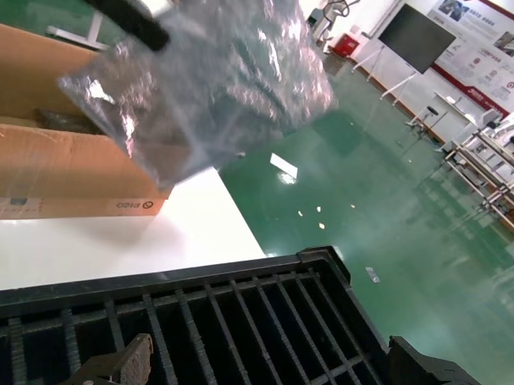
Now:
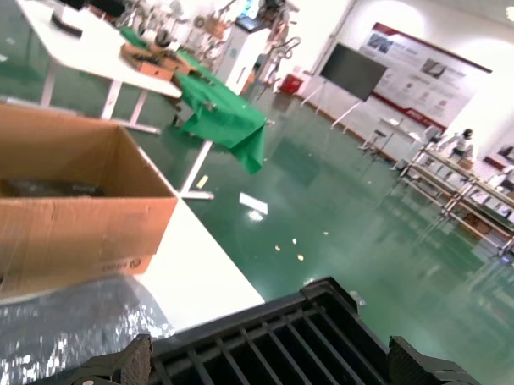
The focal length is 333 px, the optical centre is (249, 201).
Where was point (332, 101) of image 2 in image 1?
[386, 69]
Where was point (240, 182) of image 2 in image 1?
[274, 143]
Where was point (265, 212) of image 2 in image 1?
[294, 176]
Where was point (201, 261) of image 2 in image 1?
[212, 213]
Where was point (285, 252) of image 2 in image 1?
[307, 219]
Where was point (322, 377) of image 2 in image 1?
[300, 335]
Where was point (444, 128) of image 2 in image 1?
[505, 113]
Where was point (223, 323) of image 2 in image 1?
[213, 270]
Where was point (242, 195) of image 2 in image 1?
[274, 156]
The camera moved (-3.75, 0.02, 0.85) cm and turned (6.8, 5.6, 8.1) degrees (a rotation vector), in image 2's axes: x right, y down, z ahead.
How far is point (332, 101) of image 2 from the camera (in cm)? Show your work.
In image 1: (386, 69)
Lens distortion: small
With the camera's turn undone = (386, 69) rotated by (-6.8, -5.6, -8.1) degrees = (329, 102)
Parallax in x = 329 - 332 = -3 px, too small to triangulate
Estimated depth: about 696.1 cm
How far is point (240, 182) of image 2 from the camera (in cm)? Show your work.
In image 1: (274, 143)
Lens distortion: small
With the camera's turn undone = (274, 143) rotated by (-6.8, -5.6, -8.1) degrees = (236, 182)
Parallax in x = 236 - 240 = -4 px, too small to triangulate
Estimated depth: about 290.8 cm
